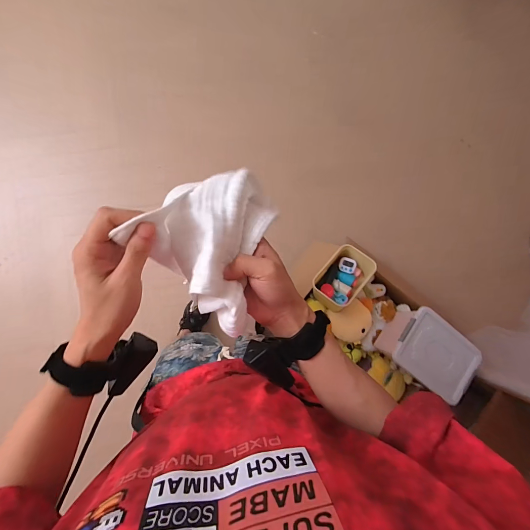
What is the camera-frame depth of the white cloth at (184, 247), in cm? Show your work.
Edges: (120, 225), (250, 332)
True size across the view ≈ 17.5 cm
Size in the image = √((250 − 120)² + (332 − 225)²) = 168 px
Focal length ≈ 300 px
Depth = focal length × true size / size in the image = 300 × 17.5 / 168 = 31.2 cm
